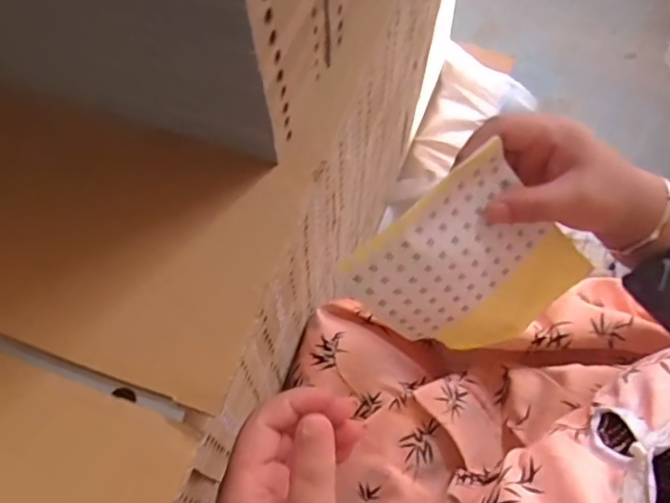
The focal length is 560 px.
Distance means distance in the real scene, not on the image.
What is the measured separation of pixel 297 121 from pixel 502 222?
14.0 centimetres

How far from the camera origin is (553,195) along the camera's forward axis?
1.079 ft

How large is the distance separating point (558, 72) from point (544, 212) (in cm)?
102.9

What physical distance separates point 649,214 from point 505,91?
0.754 m

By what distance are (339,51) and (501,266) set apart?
0.576 ft

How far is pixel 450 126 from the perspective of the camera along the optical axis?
3.433 feet

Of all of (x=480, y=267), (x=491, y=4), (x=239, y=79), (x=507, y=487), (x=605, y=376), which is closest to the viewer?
(x=239, y=79)

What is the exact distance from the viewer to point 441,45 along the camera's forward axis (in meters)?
1.039

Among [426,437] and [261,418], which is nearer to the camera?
[261,418]

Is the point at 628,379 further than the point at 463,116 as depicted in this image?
No

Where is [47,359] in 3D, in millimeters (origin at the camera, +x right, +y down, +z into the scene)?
(-142, 53, 277)

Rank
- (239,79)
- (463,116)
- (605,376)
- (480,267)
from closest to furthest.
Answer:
1. (239,79)
2. (480,267)
3. (605,376)
4. (463,116)

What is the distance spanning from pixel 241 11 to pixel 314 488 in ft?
0.681

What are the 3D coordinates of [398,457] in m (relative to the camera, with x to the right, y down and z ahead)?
(0.053, 0.172, 0.468)

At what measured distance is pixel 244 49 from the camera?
0.248 m

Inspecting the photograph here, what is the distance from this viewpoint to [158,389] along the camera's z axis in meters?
0.265

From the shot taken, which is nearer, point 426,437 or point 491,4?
point 426,437

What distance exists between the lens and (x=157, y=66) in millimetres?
284

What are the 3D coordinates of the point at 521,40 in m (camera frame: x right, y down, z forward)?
(0.467, -0.527, 1.396)

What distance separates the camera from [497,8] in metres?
1.364

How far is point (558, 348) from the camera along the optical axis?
1.617 ft

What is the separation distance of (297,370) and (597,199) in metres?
0.312

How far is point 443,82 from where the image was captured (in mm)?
1074
